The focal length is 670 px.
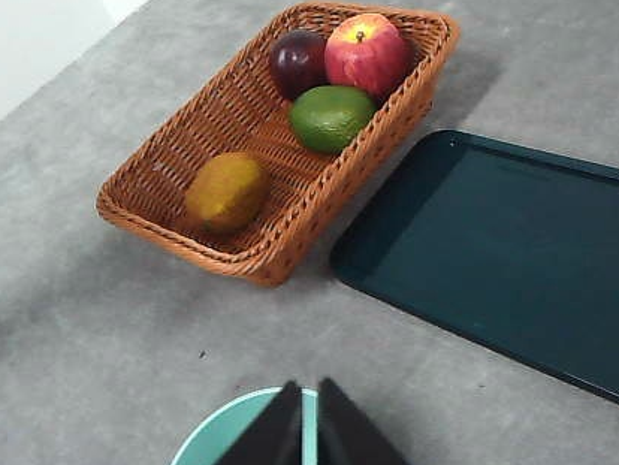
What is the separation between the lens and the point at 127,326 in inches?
20.67

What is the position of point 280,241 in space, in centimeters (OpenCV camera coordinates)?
(-1.9, 0.6, 44.7)

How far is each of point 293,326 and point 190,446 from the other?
130mm

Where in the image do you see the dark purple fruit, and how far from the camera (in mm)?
[298, 60], 575 mm

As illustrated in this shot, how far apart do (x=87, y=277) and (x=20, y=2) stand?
3.548ft

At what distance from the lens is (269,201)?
1.815 feet

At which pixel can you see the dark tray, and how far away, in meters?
[562, 275], 0.431 meters

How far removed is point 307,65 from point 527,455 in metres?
0.355

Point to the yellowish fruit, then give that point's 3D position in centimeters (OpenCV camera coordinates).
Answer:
[228,189], at (-6.2, -3.3, 51.0)

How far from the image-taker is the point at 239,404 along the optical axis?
1.244 feet

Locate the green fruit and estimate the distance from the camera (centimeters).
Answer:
[332, 118], 52.1 centimeters

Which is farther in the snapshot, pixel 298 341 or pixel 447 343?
pixel 298 341

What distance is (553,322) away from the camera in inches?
16.19

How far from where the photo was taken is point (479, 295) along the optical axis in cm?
44.0

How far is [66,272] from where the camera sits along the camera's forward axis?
0.590m

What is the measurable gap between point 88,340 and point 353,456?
0.475 meters

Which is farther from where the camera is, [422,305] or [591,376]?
[422,305]

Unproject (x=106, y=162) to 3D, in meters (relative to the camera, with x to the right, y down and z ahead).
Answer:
(-0.205, -0.071, 0.684)

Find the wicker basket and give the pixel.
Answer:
(175, 231)

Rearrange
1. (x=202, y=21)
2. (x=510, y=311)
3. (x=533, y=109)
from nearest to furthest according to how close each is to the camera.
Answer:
(x=510, y=311) → (x=533, y=109) → (x=202, y=21)

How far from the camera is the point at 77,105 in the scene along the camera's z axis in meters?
0.781

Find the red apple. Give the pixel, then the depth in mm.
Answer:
(368, 51), 536 mm

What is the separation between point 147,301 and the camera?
1.759ft
